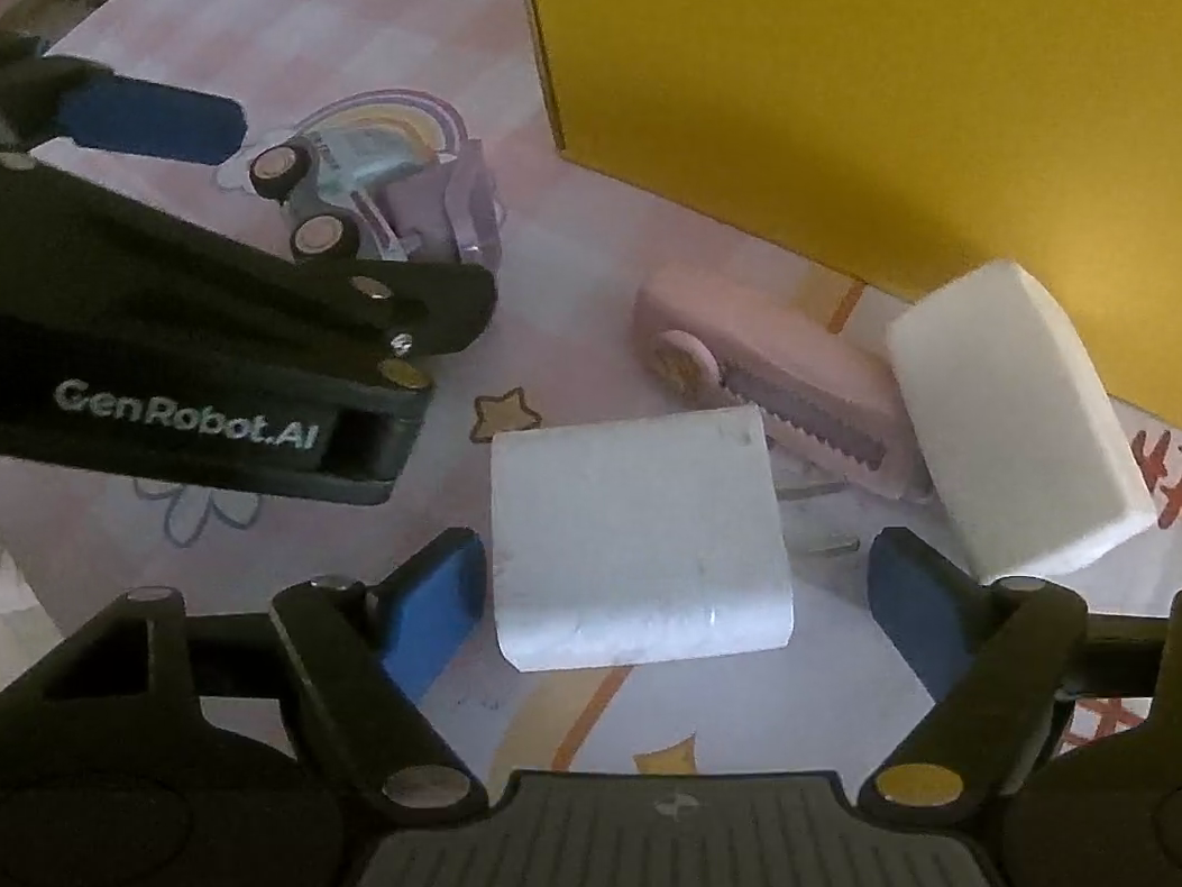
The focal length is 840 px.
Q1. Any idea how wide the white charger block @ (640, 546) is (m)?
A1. To grasp the white charger block @ (640, 546), the gripper must open about 0.049 m.

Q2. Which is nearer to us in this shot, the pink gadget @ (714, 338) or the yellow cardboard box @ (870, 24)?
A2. Of the two, the pink gadget @ (714, 338) and the yellow cardboard box @ (870, 24), the one nearest the camera is the yellow cardboard box.

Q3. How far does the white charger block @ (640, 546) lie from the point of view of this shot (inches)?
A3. The white charger block @ (640, 546) has a depth from the camera of 5.4 in.

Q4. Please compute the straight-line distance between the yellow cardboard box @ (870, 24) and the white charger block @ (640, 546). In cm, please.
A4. Between the yellow cardboard box @ (870, 24) and the white charger block @ (640, 546), the distance is 9.9 cm.

